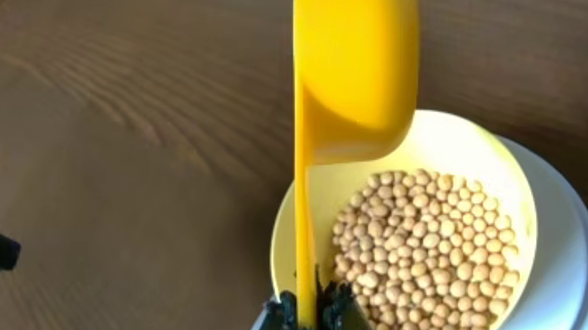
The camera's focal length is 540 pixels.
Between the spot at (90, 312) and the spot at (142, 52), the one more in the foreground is the spot at (90, 312).
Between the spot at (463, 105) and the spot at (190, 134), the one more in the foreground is the spot at (463, 105).
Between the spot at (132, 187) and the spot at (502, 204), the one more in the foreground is the spot at (502, 204).
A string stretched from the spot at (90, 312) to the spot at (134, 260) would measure 5.1 cm.
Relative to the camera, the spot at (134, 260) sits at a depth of 41.8 cm.
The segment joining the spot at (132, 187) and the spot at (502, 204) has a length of 31.2 cm.
